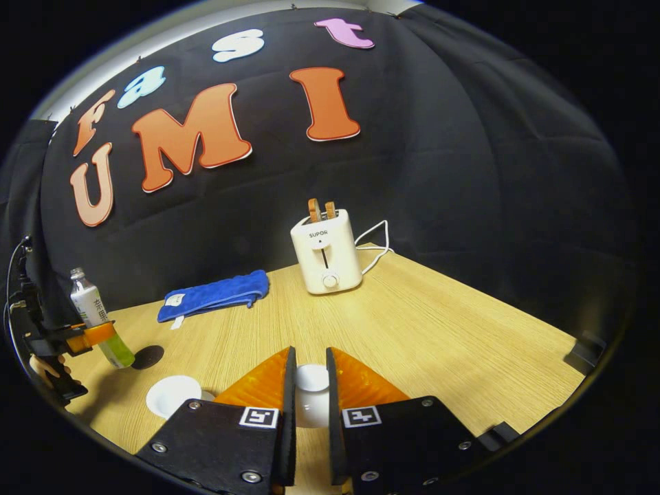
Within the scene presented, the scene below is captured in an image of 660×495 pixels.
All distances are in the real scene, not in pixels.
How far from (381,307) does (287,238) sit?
0.404m

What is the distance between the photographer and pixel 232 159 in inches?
21.34

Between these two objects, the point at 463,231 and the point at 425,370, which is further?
the point at 463,231

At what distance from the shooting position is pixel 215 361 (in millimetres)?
277

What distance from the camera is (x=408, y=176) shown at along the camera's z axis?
2.156 feet

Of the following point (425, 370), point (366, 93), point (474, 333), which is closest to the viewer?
point (425, 370)

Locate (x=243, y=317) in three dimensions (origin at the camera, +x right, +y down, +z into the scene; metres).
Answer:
(-0.182, 0.172, 0.423)

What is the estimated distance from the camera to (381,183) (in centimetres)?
67.1

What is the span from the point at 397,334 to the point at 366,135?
62.6 centimetres

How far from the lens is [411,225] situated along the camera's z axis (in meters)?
0.710

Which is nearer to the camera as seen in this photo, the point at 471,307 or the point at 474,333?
the point at 474,333

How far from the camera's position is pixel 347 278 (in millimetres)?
443

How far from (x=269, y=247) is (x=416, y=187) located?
1.694 feet

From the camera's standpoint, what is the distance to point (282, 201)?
2.035 feet

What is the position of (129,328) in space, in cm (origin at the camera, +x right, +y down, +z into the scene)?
(-61.9, 28.7, 42.7)

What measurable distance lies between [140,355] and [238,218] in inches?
19.84

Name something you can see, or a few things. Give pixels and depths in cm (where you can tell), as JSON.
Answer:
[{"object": "folded blue towel", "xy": [212, 294], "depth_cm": 52.0}, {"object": "white teacup lid", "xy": [311, 381]}, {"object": "white toaster", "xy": [324, 257], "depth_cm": 43.0}, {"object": "dark round coaster", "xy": [148, 355], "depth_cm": 28.8}, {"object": "bottle", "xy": [91, 313]}, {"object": "wooden table", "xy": [451, 329], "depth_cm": 24.6}]

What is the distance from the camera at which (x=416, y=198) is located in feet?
2.184
